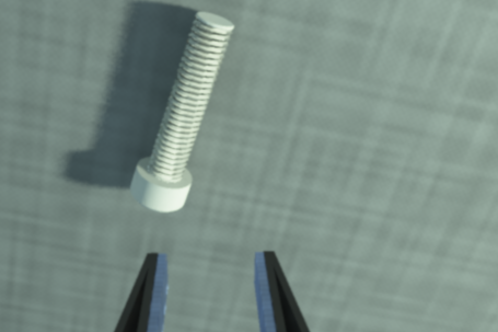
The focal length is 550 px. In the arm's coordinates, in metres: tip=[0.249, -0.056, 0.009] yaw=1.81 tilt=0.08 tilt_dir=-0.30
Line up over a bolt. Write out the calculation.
Bolt: at (182, 117)
Going straight down, the gripper lands at: (218, 133)
Error right in the image ~ -0.011 m
Error up in the image ~ 0.012 m
Image right, in the arm's axes = (cos(yaw), sin(yaw)) = (cos(1.81), sin(1.81)) = (-0.237, 0.972)
Image up, in the arm's axes = (-sin(yaw), cos(yaw)) = (-0.972, -0.237)
Move = error right * image right + error up * image up = -0.011 * (-0.237, 0.972) + 0.012 * (-0.972, -0.237) = (-0.009, -0.014) m
Goal = tip + move = (0.249, -0.056) + (-0.009, -0.014) = (0.240, -0.070) m
Length of the move = sqrt((-0.009)**2 + (-0.014)**2) = 0.017 m
Already lined up (within 0.02 m)? 0.017 < 0.02, so yes
